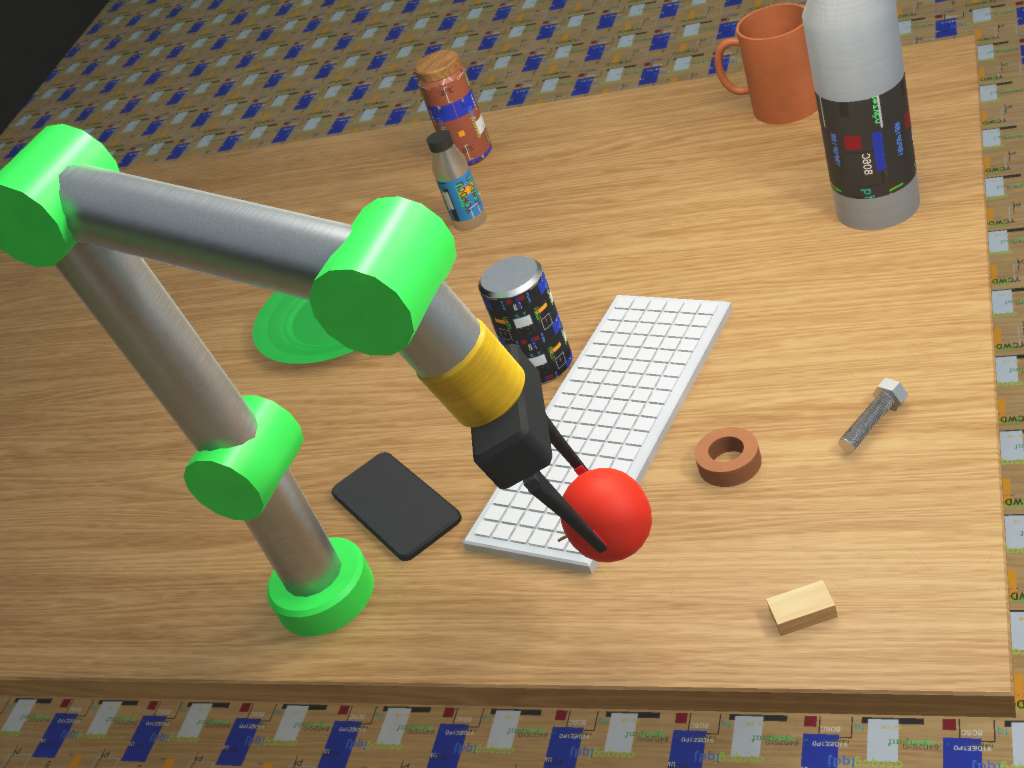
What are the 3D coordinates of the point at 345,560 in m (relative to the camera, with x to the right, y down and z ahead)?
(-0.150, 0.159, 1.168)

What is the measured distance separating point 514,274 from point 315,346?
12.85 inches

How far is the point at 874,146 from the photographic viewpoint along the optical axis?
129.7 cm

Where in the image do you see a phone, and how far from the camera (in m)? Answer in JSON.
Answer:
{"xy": [396, 506], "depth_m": 1.244}

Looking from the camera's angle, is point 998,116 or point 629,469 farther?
point 998,116

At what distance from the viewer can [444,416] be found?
4.397 ft

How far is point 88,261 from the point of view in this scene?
93.6cm

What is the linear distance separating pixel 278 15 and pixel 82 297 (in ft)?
11.477

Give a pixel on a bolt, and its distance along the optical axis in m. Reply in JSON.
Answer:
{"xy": [873, 413], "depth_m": 1.134}

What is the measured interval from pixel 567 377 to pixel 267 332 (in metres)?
0.421

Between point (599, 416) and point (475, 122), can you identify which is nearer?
point (599, 416)

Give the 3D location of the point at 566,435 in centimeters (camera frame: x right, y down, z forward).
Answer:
(5.2, 4.9, 123.5)

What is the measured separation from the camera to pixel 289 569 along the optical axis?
112.5 centimetres

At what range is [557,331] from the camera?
130.7cm

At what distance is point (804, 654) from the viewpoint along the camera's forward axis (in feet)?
3.246

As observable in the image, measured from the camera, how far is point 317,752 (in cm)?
188.8

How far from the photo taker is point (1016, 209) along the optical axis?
2352mm

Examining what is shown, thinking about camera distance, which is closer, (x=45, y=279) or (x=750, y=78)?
(x=750, y=78)

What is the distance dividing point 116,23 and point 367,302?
168.08 inches
